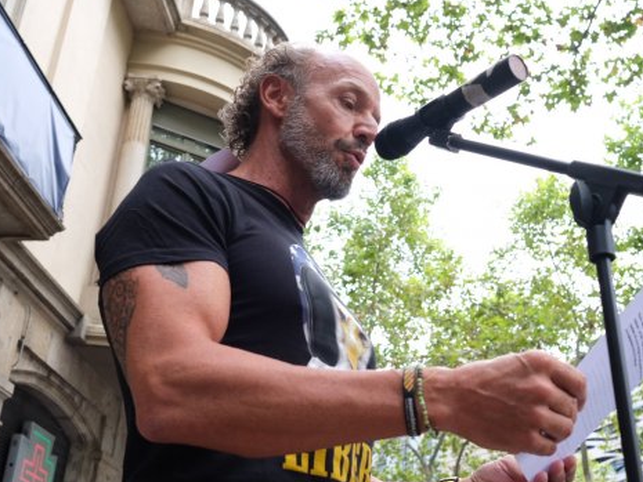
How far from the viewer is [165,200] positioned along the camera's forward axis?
1.64 m

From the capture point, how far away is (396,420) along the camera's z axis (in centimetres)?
128

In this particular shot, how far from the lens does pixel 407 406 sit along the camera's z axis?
1281 millimetres

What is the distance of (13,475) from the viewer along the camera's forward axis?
7.35m

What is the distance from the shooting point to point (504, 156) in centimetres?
207

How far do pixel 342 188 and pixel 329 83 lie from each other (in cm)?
37

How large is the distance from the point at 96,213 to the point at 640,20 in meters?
7.32

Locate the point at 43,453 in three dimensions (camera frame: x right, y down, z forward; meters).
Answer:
(-3.02, 2.31, 8.13)

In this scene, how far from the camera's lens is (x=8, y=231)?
6.54 metres

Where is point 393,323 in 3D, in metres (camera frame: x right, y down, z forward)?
(1.92, 2.21, 19.59)

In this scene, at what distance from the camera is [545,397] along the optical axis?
1202mm

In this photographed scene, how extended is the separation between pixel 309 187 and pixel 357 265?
57.1ft

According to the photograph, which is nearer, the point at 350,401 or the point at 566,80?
the point at 350,401

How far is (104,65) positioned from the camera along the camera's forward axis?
10004 mm

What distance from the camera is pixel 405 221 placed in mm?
20723

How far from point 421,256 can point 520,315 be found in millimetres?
3641

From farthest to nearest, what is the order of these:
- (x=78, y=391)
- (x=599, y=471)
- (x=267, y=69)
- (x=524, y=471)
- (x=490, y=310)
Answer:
(x=599, y=471) > (x=490, y=310) > (x=78, y=391) > (x=267, y=69) > (x=524, y=471)

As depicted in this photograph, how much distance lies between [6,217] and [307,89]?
4.74 m

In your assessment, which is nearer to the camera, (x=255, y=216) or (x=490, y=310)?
(x=255, y=216)

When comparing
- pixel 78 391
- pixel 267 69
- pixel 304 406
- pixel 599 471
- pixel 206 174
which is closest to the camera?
pixel 304 406

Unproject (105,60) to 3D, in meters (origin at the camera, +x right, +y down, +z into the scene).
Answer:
(-2.88, -2.42, 10.07)

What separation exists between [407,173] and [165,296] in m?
20.1

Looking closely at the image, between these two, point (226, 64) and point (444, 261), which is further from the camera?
point (444, 261)
